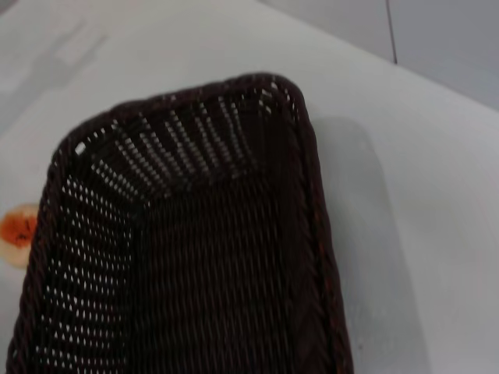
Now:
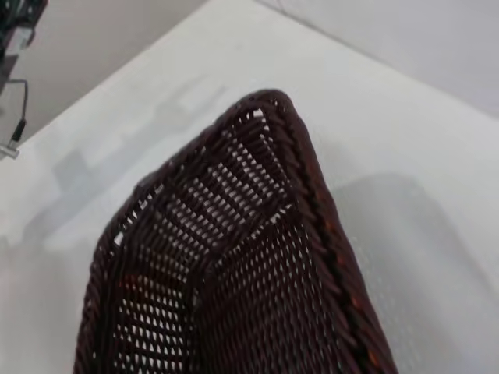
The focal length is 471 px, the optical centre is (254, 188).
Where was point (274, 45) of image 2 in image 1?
out of view
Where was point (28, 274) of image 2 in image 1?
out of view
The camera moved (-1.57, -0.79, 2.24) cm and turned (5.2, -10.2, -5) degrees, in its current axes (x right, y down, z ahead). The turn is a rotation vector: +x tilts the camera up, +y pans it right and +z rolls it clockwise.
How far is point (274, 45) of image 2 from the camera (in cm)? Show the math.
Match in image 1: out of view, so can't triangulate
Depth by eye ≈ 64.4 cm
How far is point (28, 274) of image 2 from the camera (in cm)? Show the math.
Match in image 1: out of view, so can't triangulate
Depth by eye ≈ 58.2 cm
